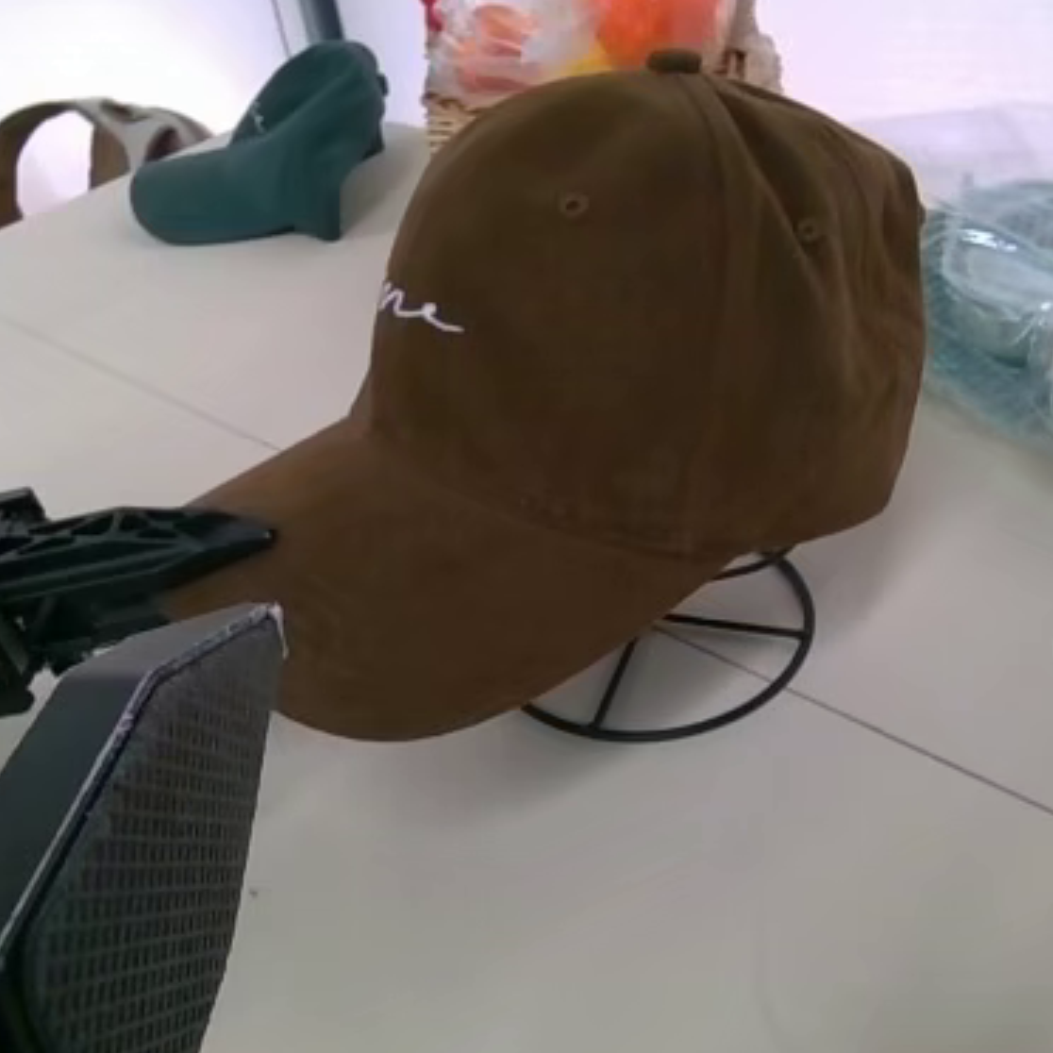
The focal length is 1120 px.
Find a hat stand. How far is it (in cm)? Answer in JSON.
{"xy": [743, 709], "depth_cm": 38.1}
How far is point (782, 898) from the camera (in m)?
0.321
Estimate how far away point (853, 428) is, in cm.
31.3
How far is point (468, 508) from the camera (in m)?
0.303
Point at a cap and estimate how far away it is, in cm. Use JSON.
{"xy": [649, 346], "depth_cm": 29.0}
